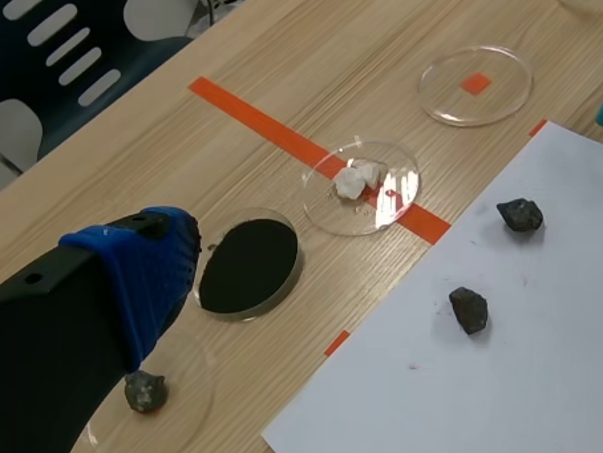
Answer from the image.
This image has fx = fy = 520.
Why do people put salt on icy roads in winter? Salt lowers the freezing point of water, which helps the ice melt.
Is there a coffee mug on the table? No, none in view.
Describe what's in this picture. A black and blue gripper is over a light wood-look table with clear round dishes, dark rock-like lumps, some white pieces, orange tape and a white sheet, with a dark chair in the corner.
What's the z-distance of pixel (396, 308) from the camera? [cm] 33.0 cm.
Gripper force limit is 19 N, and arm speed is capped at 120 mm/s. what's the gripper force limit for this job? The gripper force limit is 19 N.
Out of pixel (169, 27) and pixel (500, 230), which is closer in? Pixel (500, 230).
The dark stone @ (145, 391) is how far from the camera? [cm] 33.6 cm.
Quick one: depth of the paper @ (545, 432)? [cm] 26.2 cm.
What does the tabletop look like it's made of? It looks like light wood or a wood-grain laminate.
